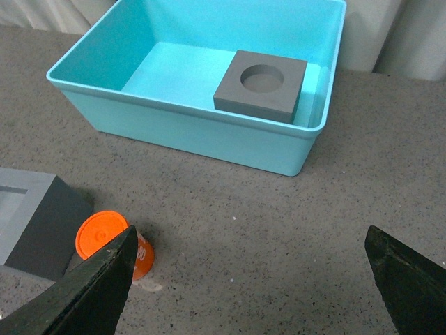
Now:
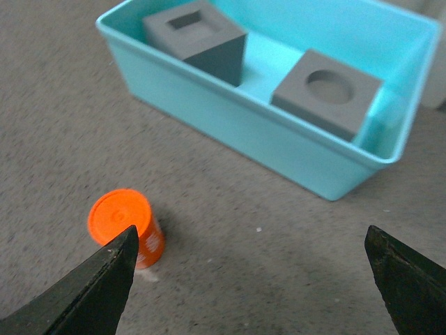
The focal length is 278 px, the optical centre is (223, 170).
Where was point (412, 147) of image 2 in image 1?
[356, 110]
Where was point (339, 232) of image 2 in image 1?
[305, 201]
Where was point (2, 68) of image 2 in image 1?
out of view
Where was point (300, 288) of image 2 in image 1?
[281, 258]
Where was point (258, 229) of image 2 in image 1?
[234, 218]
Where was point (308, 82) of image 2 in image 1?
[243, 80]
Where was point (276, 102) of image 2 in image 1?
[218, 105]
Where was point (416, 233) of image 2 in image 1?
[373, 184]
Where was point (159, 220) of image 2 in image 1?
[145, 232]
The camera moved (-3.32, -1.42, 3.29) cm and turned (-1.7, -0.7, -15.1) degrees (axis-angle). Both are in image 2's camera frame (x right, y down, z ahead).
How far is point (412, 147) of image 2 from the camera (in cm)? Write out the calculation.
In image 1: (356, 110)
Lens distortion: small
Without the rotation = (356, 110) rotated by (1.7, 0.7, 15.1) degrees = (373, 139)
Parallax in x = 373 - 412 = -39 px
Pixels from centre = 373 - 223 = 150 px
Depth = (focal length * move right - pixels from centre * move ahead) / parallax = (278 * (-3.32) - 150 * 3.29) / (-39) = (-922.96 - 493.5) / (-39) = -1416.46 / (-39) = 36.3 cm
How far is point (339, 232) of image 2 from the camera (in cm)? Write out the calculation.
In image 1: (305, 201)
Lens distortion: small
Without the rotation = (305, 201) rotated by (1.7, 0.7, 15.1) degrees = (298, 214)
Parallax in x = 298 - 339 = -41 px
Pixels from centre = 298 - 223 = 75 px
Depth = (focal length * move right - pixels from centre * move ahead) / parallax = (278 * (-3.32) - 75 * 3.29) / (-41) = (-922.96 - 246.75) / (-41) = -1169.71 / (-41) = 28.5 cm
